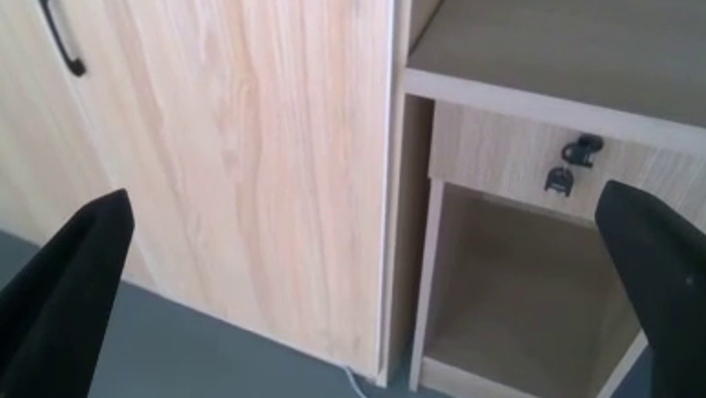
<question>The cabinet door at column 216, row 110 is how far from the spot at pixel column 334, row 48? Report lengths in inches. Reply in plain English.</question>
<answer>A straight line from the spot at pixel column 334, row 48 to the cabinet door at column 216, row 110 would be 7.4 in long.</answer>
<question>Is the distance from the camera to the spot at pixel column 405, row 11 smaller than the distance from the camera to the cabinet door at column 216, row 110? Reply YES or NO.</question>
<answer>YES.</answer>
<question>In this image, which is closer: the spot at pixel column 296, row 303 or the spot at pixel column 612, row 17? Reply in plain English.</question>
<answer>Of the spot at pixel column 296, row 303 and the spot at pixel column 612, row 17, the camera is closer to the spot at pixel column 612, row 17.</answer>
